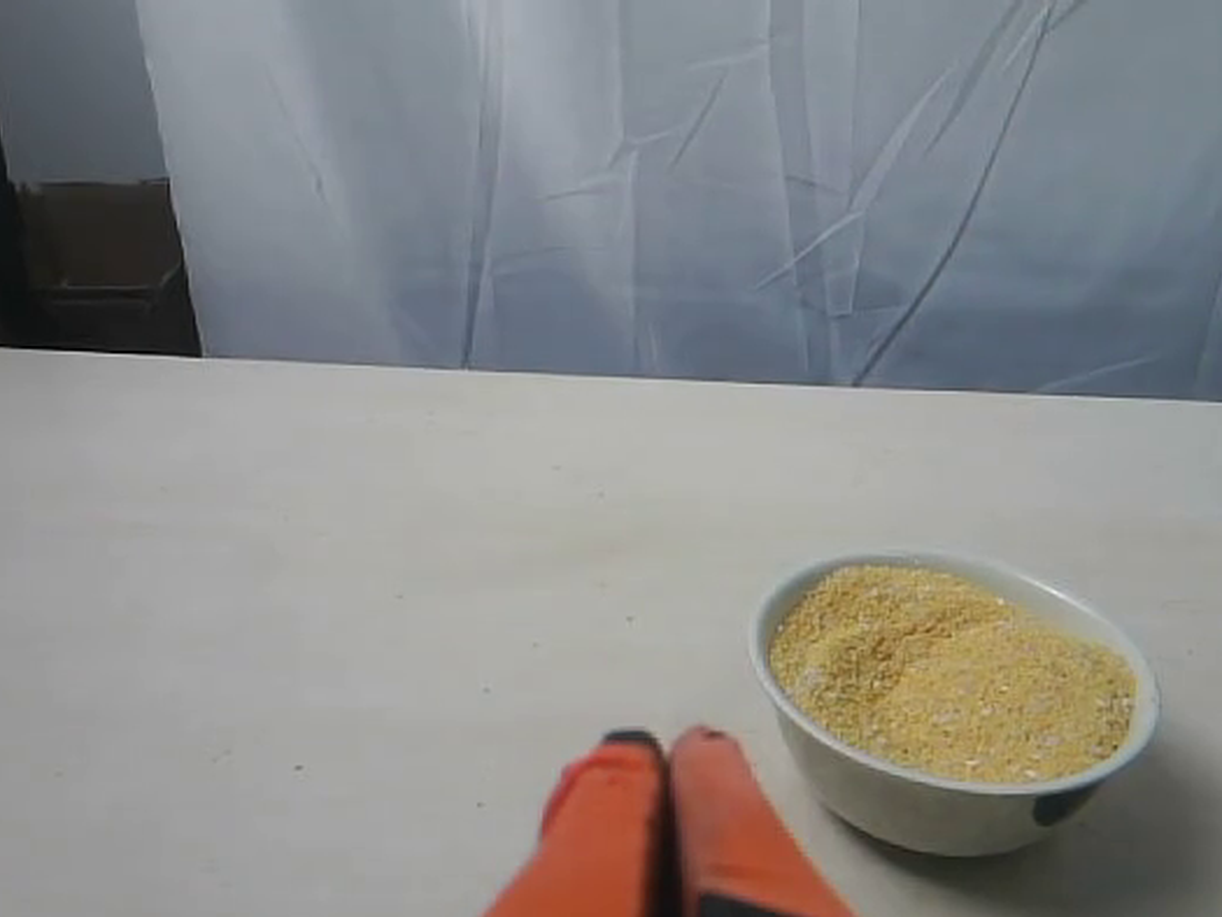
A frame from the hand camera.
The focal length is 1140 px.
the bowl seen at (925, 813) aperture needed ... 11.6cm
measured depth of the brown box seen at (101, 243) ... 94.1cm
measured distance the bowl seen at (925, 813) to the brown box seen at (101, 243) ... 86.6cm
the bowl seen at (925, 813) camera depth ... 32.5cm
